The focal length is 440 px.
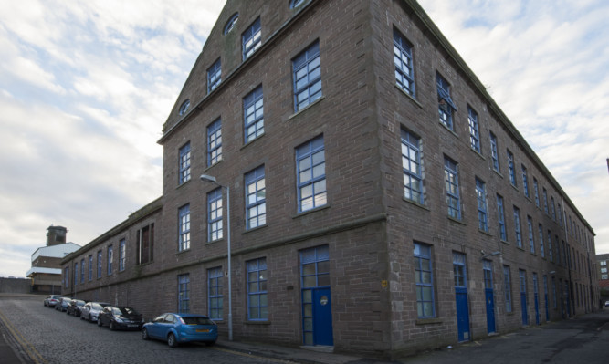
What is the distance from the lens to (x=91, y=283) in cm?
4372

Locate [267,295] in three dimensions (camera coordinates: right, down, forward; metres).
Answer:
(-1.49, 4.52, 17.75)

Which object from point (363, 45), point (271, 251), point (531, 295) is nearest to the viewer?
point (363, 45)

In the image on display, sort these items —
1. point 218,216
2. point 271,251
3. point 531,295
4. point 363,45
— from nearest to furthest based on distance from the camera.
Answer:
point 363,45, point 271,251, point 218,216, point 531,295

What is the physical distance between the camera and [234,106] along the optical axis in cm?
2186

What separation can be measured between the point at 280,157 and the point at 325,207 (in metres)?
3.59

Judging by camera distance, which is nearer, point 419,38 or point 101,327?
point 419,38

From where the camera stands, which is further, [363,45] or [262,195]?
[262,195]

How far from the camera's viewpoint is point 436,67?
19.6 m

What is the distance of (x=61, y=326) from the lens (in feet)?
82.4

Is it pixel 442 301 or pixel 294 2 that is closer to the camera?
pixel 442 301

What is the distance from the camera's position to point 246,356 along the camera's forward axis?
14328mm

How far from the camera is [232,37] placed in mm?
22969

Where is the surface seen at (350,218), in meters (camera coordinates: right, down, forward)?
(1.49, 1.19, 14.50)

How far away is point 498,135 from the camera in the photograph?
26.6m

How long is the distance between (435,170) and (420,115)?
2247 mm

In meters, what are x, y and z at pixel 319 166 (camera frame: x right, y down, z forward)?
(0.54, -0.57, 16.30)

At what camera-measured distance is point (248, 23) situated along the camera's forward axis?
21625 millimetres

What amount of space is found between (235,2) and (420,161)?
44.1 ft

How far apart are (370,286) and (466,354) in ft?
12.9

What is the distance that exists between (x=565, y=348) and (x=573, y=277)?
3136cm

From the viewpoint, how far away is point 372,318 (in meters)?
13.2

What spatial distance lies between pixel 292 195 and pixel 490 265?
1094 centimetres
